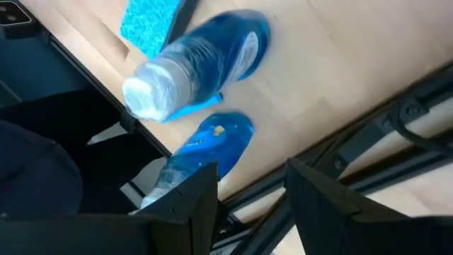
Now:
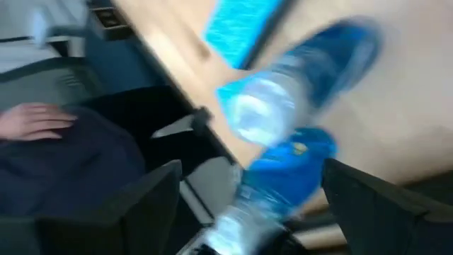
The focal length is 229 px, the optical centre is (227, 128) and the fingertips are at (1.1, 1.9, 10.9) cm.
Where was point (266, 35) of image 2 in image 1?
[177, 28]
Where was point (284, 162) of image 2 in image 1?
[205, 144]
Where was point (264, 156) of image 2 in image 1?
[188, 142]
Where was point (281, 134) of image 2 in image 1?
[167, 108]
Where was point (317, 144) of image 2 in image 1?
[233, 125]
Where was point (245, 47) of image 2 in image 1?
[160, 41]
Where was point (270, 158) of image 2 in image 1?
[193, 142]
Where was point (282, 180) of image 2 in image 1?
[204, 160]
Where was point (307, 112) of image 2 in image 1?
[191, 89]
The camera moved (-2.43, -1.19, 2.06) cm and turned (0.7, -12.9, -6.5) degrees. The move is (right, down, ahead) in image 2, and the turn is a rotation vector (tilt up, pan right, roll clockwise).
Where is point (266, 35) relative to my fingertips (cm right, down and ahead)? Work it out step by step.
In image 1: (177, 28)
Lens distortion: small
Without the rotation = (177, 28) rotated by (-0.7, 12.9, 6.5) degrees = (240, 31)
Disparity in x = 240 - 266 = -26 px
Pixels from centre = 240 - 227 = 13 px
Depth = (focal length × move right - pixels from centre × move ahead) / disparity = (229 × (-2.43) - 13 × 2.06) / (-26) = (-556.47 - 26.78) / (-26) = -583.25 / (-26) = 22.4 cm
Right of the camera = (x - centre x) × depth / focal length = (266 - 227) × 22.4 / 229 = 3.8 cm
Down from the camera = (y - centre y) × depth / focal length = (35 - 128) × 22.4 / 229 = -9.1 cm
Offset = (right, down, depth) - fingertips = (3.8, -9.1, 22.4) - (1.1, 1.9, 10.9) = (2.7, -11.0, 11.5) cm
Would the fingertips close on that exact spot? no
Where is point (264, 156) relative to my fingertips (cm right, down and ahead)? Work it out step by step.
In image 1: (188, 142)
Lens distortion: small
Without the rotation = (188, 142) rotated by (-0.7, 12.9, 6.5) degrees = (238, 143)
Disparity in x = 238 - 264 = -26 px
Pixels from centre = 238 - 227 = 11 px
Depth = (focal length × move right - pixels from centre × move ahead) / disparity = (229 × (-2.43) - 11 × 2.06) / (-26) = (-556.47 - 22.66) / (-26) = -579.13 / (-26) = 22.3 cm
Right of the camera = (x - centre x) × depth / focal length = (264 - 227) × 22.3 / 229 = 3.6 cm
Down from the camera = (y - centre y) × depth / focal length = (156 - 128) × 22.3 / 229 = 2.7 cm
Offset = (right, down, depth) - fingertips = (3.6, 2.7, 22.3) - (1.1, 1.9, 10.9) = (2.5, 0.8, 11.4) cm
Would the fingertips close on that exact spot? no
